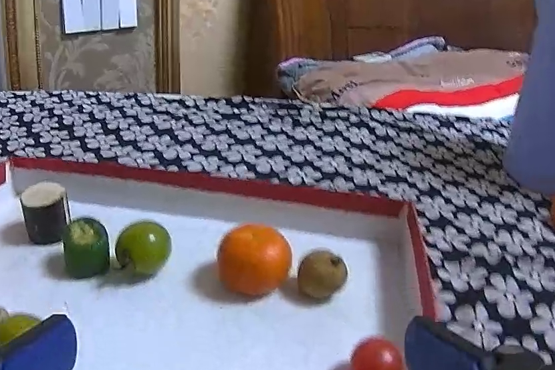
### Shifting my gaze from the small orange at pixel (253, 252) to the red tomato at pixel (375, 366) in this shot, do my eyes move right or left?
right

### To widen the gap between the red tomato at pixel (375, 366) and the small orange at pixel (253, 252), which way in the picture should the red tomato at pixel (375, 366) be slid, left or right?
right

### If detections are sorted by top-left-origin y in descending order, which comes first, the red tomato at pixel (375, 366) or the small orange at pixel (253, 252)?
the red tomato

